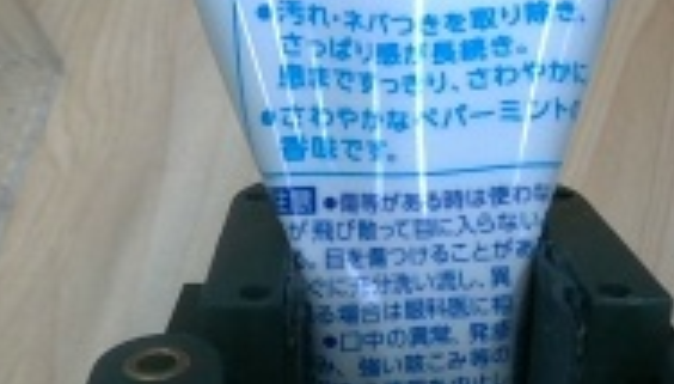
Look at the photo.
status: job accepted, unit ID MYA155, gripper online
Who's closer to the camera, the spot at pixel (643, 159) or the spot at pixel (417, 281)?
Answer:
the spot at pixel (417, 281)
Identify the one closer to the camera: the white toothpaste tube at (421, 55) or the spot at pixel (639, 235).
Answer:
the white toothpaste tube at (421, 55)
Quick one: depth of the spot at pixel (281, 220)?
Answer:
9.0 cm
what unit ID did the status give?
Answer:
MYA155
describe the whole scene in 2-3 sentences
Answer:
Close-up view of a white tapered tube printed with Japanese text, lighter blue at the top and darker blue lower down. Black gripper parts sit on both sides of it along the bottom of the frame. The background is a pale wood-grain surface, with a blurry greyish patch at the upper left.
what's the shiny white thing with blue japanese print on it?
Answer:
a toothpaste tube
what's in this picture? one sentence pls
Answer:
A white tube with blue Japanese text is held between two black gripper jaws above a light wood-look surface.
